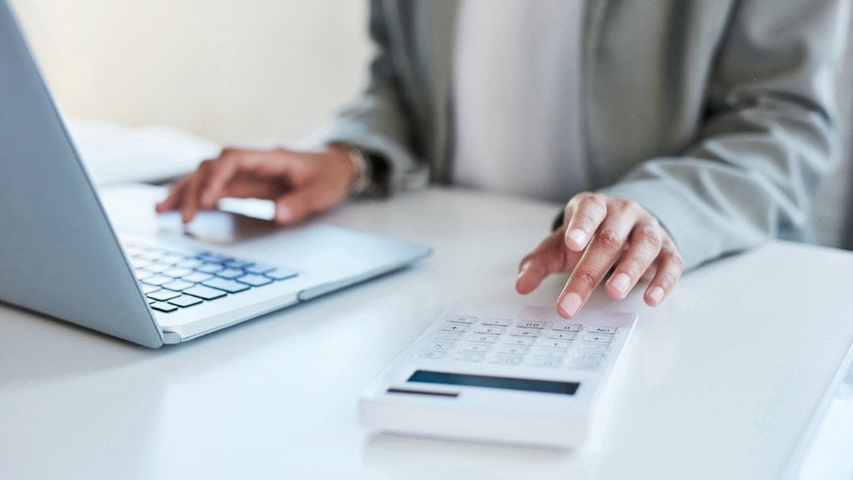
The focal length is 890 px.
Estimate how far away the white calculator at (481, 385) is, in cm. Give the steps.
Edge pixels: (361, 420), (635, 314)
Real size: about 14.5 cm
Apparent size = sqrt((635 - 361)^2 + (420 - 314)^2) = 294 px
Depth = focal length * real size / apparent size = 890 * 14.5 / 294 = 43.9 cm
